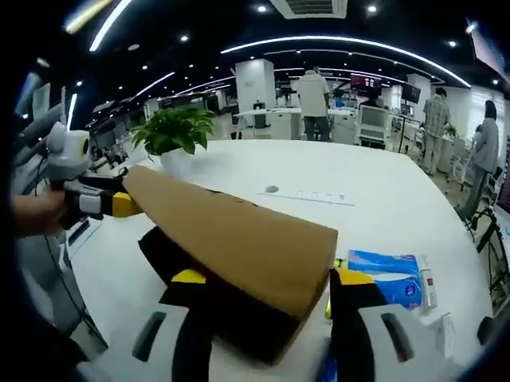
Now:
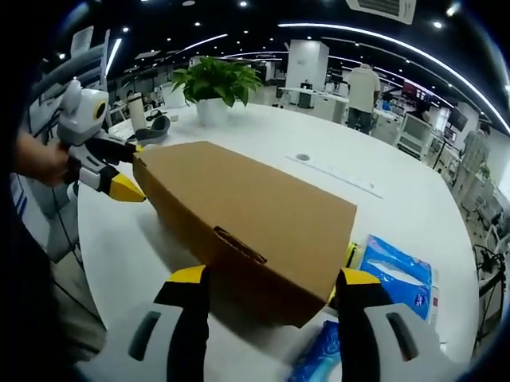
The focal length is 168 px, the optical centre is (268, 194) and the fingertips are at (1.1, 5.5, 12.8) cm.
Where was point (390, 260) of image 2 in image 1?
[373, 267]
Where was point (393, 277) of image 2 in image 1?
[378, 280]
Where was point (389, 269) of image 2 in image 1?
[373, 275]
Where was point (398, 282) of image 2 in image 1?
[384, 283]
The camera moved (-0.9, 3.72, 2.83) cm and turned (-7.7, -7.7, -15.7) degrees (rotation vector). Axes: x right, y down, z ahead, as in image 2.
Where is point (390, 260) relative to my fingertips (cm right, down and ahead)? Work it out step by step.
Match in image 1: (373, 267)
Lens distortion: too large to triangulate
Estimated depth ≈ 15.9 cm
Right of the camera ≈ 15.5 cm
Down from the camera ≈ 8.4 cm
Offset = (right, down, depth) - fingertips = (15.5, 8.4, 15.9) - (1.1, 5.5, 12.8) = (14.4, 2.9, 3.1) cm
Between the fingers? no
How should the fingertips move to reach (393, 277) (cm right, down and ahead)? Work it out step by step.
Match in image 1: (378, 280)
Lens distortion: too large to triangulate
Estimated depth ≈ 14.3 cm
Right of the camera ≈ 15.2 cm
Down from the camera ≈ 10.1 cm
Offset = (right, down, depth) - fingertips = (15.2, 10.1, 14.3) - (1.1, 5.5, 12.8) = (14.1, 4.6, 1.5) cm
Between the fingers? no
